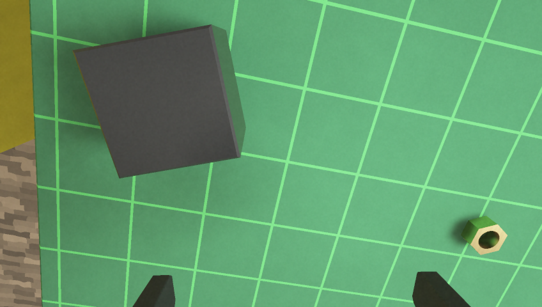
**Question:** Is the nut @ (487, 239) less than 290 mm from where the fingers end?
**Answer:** yes

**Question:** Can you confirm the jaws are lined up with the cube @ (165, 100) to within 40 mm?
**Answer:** no

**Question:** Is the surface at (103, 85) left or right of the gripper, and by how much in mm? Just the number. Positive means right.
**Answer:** -69

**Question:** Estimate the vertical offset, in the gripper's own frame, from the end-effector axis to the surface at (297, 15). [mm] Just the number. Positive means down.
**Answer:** -93

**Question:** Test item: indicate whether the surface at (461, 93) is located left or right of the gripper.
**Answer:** right

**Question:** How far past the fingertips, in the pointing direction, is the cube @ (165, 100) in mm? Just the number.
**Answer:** 28

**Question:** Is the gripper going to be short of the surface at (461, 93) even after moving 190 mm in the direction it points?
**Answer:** no

